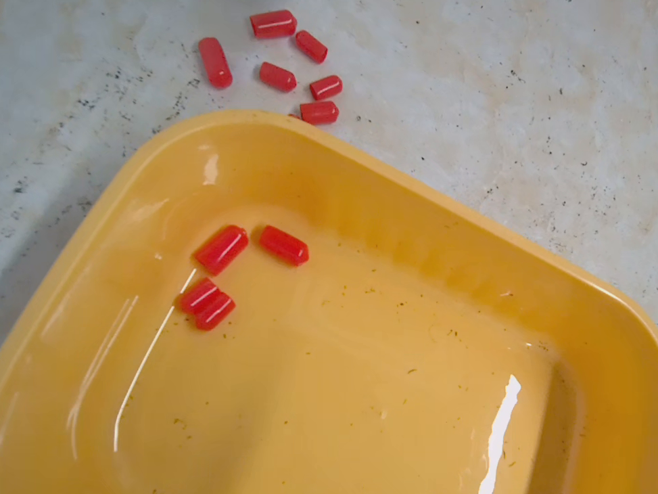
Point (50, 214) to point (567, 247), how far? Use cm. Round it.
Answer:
27 cm
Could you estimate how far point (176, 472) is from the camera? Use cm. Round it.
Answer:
20 cm
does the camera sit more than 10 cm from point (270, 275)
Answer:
Yes
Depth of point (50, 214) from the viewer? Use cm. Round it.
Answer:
24 cm
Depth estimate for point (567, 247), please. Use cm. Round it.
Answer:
26 cm
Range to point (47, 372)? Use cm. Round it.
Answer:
18 cm
